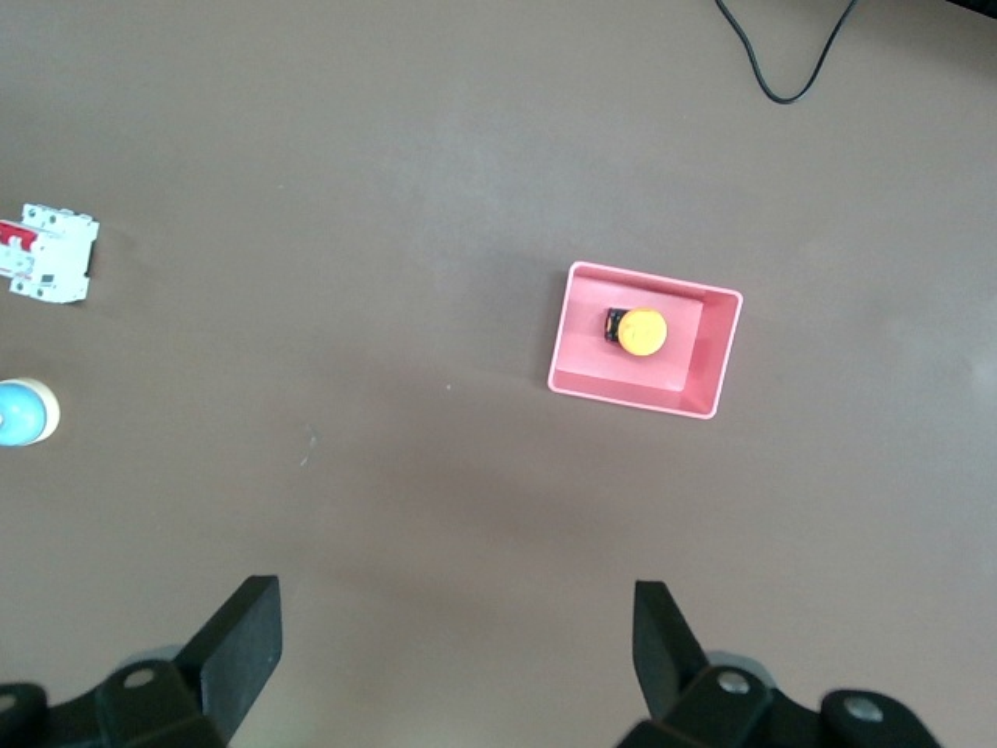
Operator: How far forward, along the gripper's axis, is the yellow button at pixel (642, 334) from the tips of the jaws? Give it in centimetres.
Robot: 32.0
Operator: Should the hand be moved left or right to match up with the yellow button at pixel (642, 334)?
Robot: right
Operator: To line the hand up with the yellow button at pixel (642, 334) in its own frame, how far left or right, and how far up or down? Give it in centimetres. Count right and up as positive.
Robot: (12.4, 5.6)
